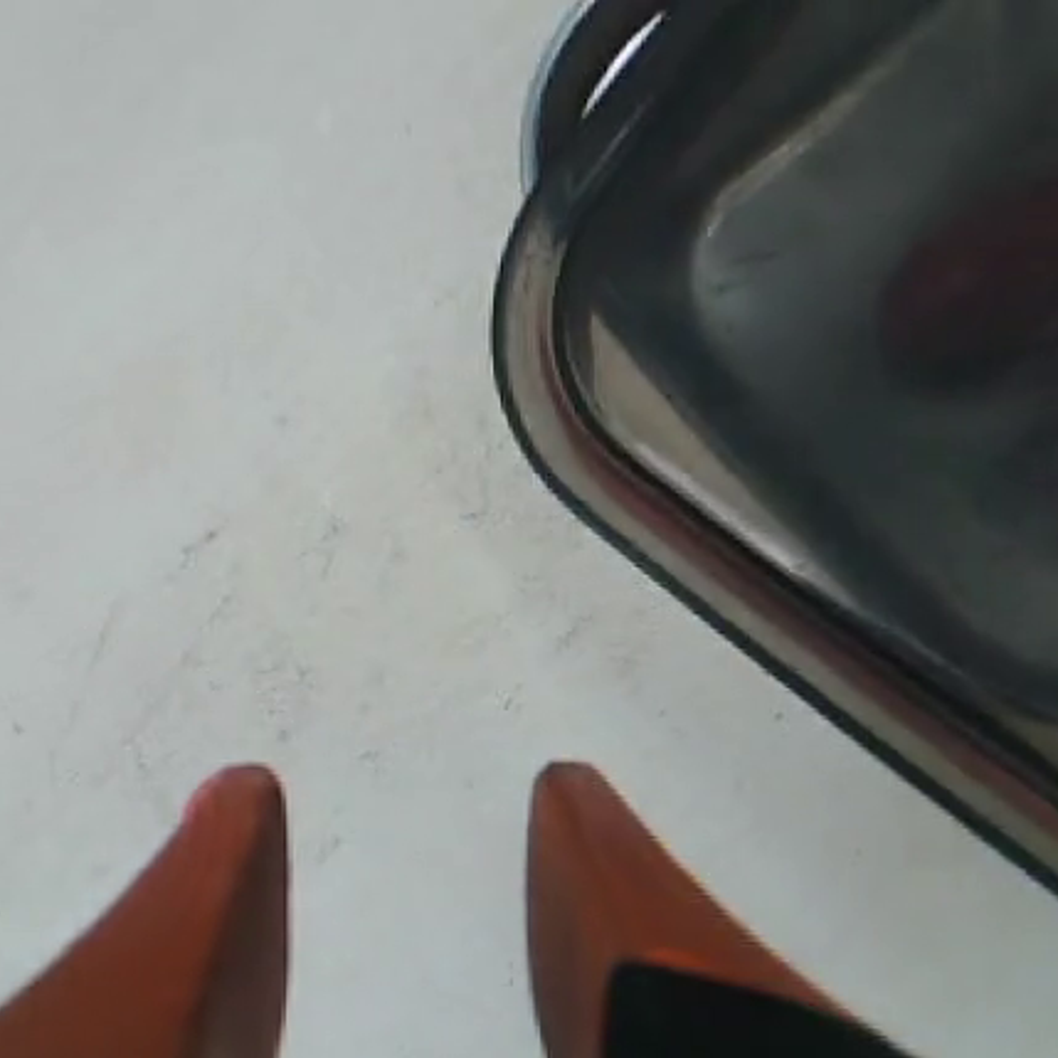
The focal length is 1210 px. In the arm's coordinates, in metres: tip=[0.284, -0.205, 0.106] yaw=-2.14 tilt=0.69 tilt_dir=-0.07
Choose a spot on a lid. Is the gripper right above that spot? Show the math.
Lid: pixel (889, 371)
Spot straight below the gripper: (633, 843)
Gap right in the image ≈ 0.052 m
Gap up in the image ≈ 0.086 m
Image right, in the arm's axes = (cos(yaw), sin(yaw)) = (cos(-2.14), sin(-2.14)) = (-0.539, -0.842)
Image up, in the arm's axes = (-sin(yaw), cos(yaw)) = (0.842, -0.539)
Move = gap right * image right + gap up * image up = 0.052 * (-0.539, -0.842) + 0.086 * (0.842, -0.539) = (0.044, -0.090) m
Target = tip + move = (0.284, -0.205) + (0.044, -0.090) = (0.328, -0.295) m
Length of the move = sqrt(0.044^2 + (-0.090)^2) = 0.100 m
Lined up (within 0.02 m)? 0.100 >= 0.02, so no
